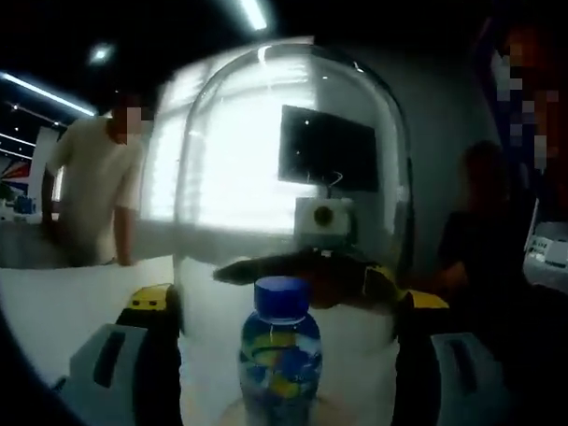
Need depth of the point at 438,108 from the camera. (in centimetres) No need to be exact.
100cm.
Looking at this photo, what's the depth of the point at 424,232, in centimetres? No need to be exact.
102cm.
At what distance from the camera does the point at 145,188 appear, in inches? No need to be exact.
70in.
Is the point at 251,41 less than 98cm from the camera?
No.
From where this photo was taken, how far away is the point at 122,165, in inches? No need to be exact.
27in.
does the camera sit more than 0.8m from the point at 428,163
Yes.
